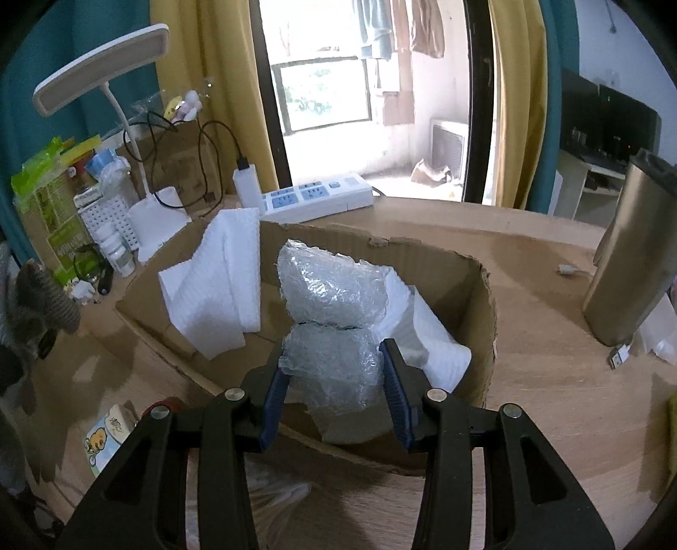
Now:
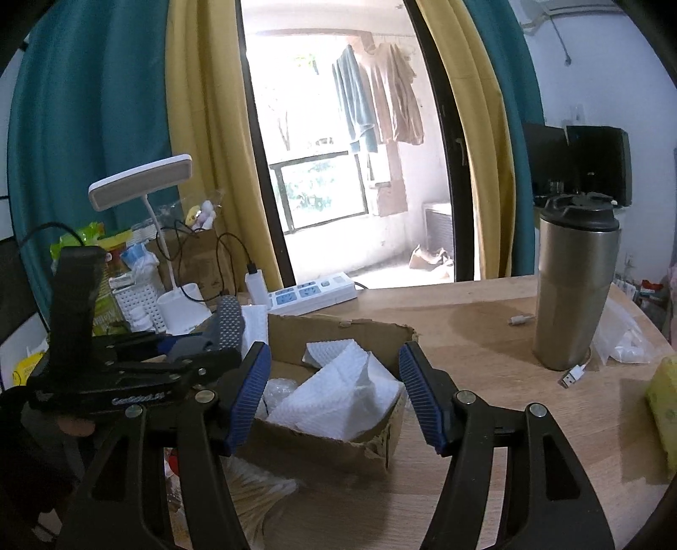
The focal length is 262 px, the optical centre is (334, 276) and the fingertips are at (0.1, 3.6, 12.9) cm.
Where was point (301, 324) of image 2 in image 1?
[309, 237]
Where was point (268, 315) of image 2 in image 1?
[261, 223]
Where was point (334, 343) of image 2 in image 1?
[364, 270]
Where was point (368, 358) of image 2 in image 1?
[412, 297]
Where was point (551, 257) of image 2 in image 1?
[634, 216]
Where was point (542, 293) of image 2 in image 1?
[613, 253]
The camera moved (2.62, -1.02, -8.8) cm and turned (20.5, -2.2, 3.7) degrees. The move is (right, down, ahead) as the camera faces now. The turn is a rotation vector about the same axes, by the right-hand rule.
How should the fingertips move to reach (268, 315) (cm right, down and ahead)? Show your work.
In image 1: (261, 223)
Lens distortion: small
With the camera's turn undone = (261, 223) rotated by (-20.5, 2.2, -3.7) degrees = (272, 322)
Disparity in y = 322 - 315 = 7 px, too small to triangulate
Estimated depth: about 29.7 cm
Right of the camera: about -7.7 cm
Down from the camera: about 4.5 cm
From the fingertips = (right, down, depth) - fingertips = (-7.7, 4.5, 29.7) - (0.1, 3.6, 12.9) = (-7.8, 0.9, 16.8) cm
Is that point where the fingertips would close? no
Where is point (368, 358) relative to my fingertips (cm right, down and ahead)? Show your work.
In image 1: (412, 297)
Lens distortion: small
With the camera's turn undone = (412, 297) rotated by (-20.5, 2.2, -3.7) degrees = (436, 393)
Disparity in x = 436 - 368 = 68 px
Pixels from centre = 436 - 334 = 102 px
Depth = (focal length * move right - pixels from centre * move ahead) / disparity = (262 * 2.62 - 102 * (-8.8)) / 68 = (686.44 - (-897.6)) / 68 = 1584.04 / 68 = 23.3 cm
Right of the camera: about 3.2 cm
Down from the camera: about 7.6 cm
From the fingertips = (right, down, depth) - fingertips = (3.2, 7.6, 23.3) - (0.1, 3.6, 12.9) = (3.1, 4.0, 10.4) cm
Is that point where the fingertips would close? no
